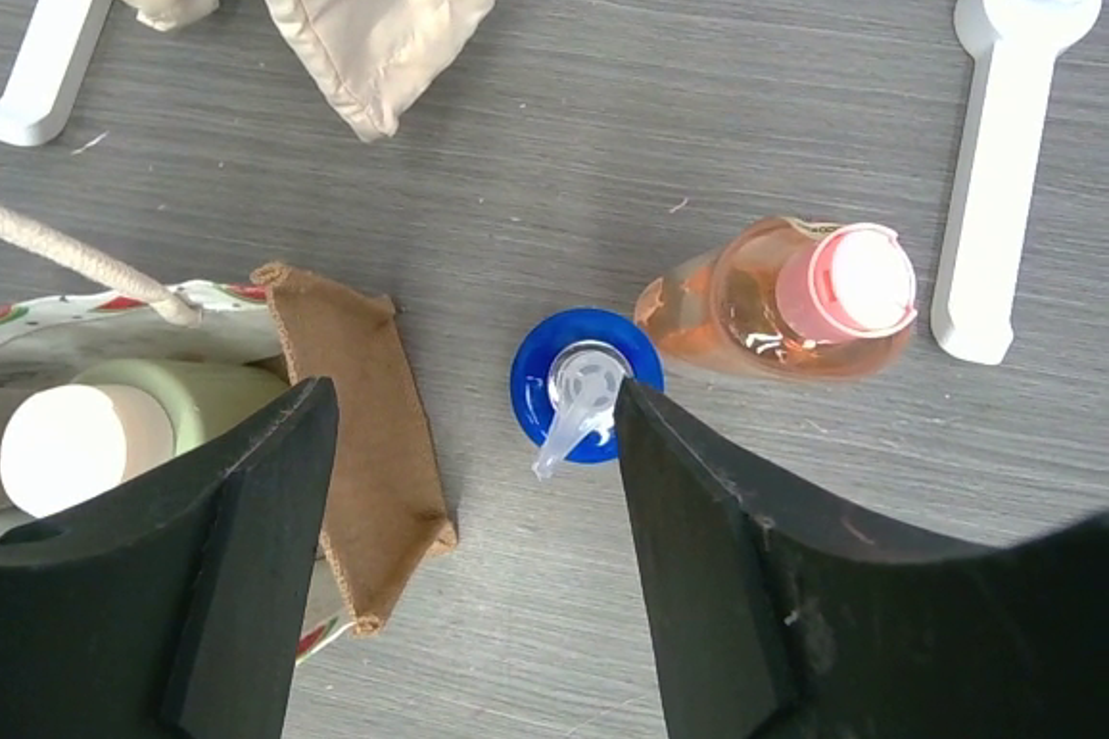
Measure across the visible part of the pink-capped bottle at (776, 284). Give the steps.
Physical size ≈ 4.9 cm
Edges: (771, 375), (781, 218)
Size in the image = √((781 - 771)² + (375 - 218)²) = 157 px
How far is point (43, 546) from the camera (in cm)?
6.8
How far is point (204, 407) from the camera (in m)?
0.30
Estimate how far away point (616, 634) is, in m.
0.39
